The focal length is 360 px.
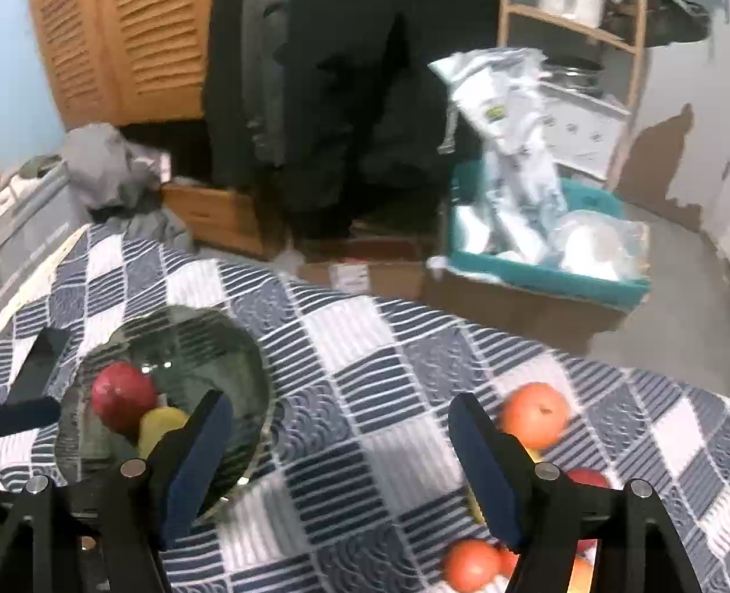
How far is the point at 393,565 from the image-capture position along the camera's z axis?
0.738 feet

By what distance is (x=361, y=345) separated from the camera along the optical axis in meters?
0.35

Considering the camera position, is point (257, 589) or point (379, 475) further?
point (379, 475)

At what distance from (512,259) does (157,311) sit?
0.51m

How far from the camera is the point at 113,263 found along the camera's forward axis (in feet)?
1.45

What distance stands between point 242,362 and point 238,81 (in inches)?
18.77

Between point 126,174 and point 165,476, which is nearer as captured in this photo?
point 165,476

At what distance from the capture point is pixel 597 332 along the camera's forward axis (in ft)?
1.77

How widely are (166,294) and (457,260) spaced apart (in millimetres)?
396

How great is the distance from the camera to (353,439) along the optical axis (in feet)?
0.93

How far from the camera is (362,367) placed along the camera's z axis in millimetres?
329

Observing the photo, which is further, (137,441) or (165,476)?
(137,441)

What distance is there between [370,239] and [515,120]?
1.404 ft

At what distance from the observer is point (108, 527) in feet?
0.16

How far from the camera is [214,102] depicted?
21.81 inches

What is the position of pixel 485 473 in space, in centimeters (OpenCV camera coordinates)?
(3.3, 4.7, 8.5)

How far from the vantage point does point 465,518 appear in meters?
0.26

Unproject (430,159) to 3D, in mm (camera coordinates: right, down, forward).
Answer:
(112, -231, 572)

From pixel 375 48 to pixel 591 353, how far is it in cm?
83.9

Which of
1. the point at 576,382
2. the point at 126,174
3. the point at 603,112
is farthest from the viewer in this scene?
the point at 126,174

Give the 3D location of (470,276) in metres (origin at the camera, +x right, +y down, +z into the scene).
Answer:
(0.153, -0.030, 0.504)

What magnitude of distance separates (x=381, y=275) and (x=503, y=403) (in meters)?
0.47

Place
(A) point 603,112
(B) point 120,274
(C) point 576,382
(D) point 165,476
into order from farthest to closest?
1. (A) point 603,112
2. (B) point 120,274
3. (C) point 576,382
4. (D) point 165,476
